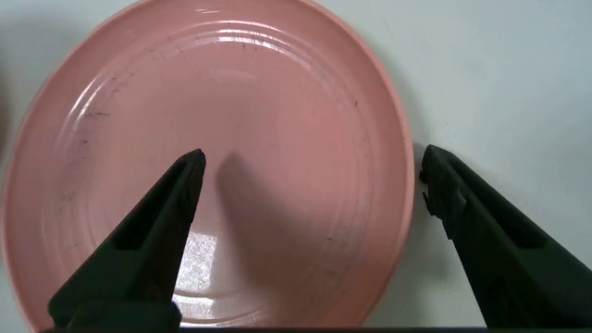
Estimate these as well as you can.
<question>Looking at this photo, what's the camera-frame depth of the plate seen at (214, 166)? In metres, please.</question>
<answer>Looks like 0.14 m.</answer>
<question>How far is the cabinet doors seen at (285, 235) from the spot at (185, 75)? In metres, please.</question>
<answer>I can't find the cabinet doors in this picture.</answer>
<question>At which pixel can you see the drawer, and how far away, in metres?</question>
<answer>I can't find the drawer in this picture.</answer>
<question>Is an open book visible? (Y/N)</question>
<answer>N</answer>
